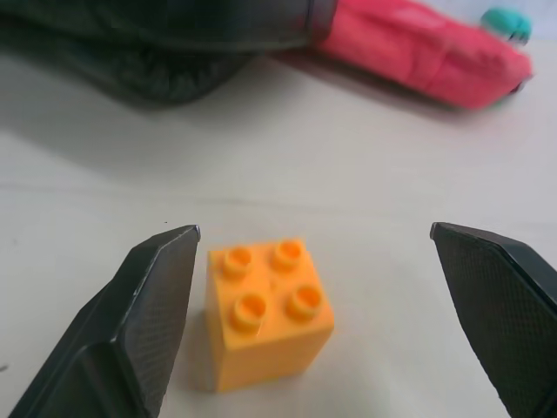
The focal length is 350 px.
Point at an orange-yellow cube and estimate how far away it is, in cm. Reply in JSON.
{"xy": [270, 318], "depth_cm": 10.0}
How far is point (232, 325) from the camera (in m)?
0.096
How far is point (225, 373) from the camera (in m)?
0.102
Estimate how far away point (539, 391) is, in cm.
6.0
